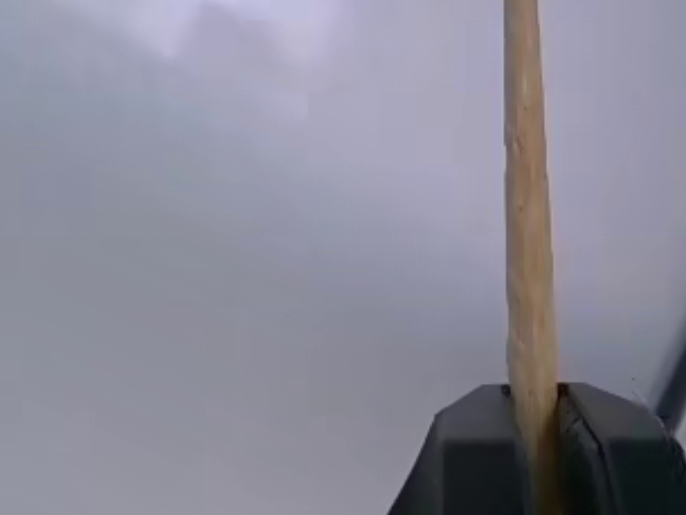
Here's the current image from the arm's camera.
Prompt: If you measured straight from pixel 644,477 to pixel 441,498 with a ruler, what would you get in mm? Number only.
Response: 17

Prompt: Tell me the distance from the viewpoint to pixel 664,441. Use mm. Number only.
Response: 75

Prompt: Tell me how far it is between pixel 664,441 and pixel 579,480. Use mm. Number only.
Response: 8

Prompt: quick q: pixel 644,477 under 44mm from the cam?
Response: no

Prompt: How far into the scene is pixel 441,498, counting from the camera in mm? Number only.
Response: 69

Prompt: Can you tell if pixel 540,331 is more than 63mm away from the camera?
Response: yes

